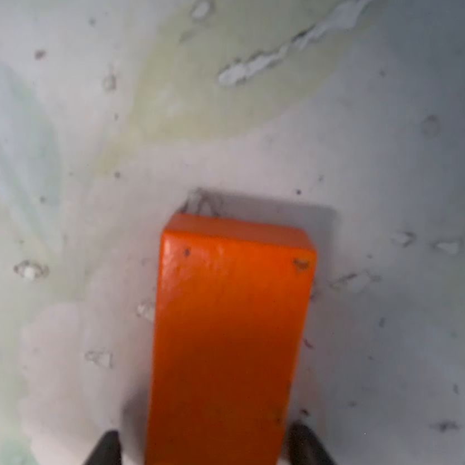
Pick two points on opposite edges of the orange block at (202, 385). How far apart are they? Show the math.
Physical size ~ 2.7 cm
Edges: (151, 382), (289, 391)
Apparent size = sqrt((289 - 151)**2 + (391 - 382)**2) = 138 px
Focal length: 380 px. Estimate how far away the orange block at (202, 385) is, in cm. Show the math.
Distance = focal length * physical size / apparent size = 380 * 2.7 / 138 = 7.4 cm
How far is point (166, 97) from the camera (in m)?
0.075
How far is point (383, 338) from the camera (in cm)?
8.4
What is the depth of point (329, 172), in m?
0.076
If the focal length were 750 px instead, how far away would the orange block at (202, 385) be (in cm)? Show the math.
Distance = focal length * physical size / apparent size = 750 * 2.7 / 138 = 14.7 cm
